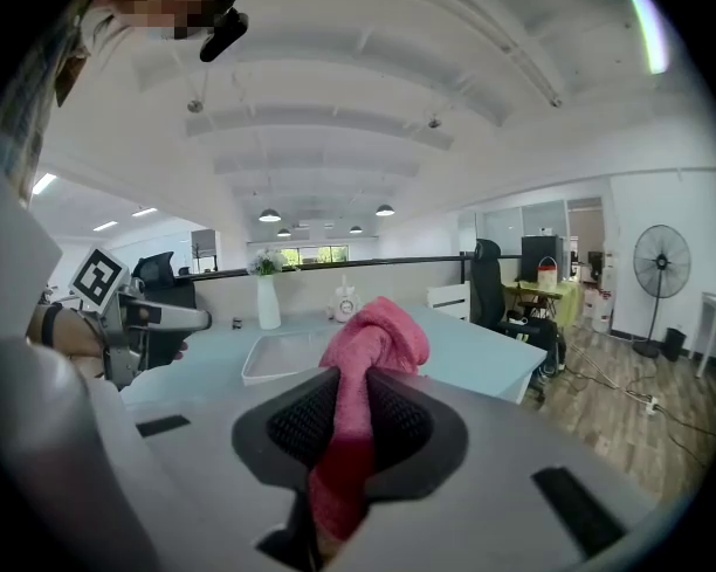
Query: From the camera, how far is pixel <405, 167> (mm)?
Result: About 4022mm.
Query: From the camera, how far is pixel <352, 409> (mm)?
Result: About 91mm.
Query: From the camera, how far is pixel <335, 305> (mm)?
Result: About 775mm.
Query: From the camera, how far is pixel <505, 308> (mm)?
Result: About 1328mm.
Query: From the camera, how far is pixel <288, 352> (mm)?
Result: About 388mm.
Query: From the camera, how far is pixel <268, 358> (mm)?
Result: About 361mm.
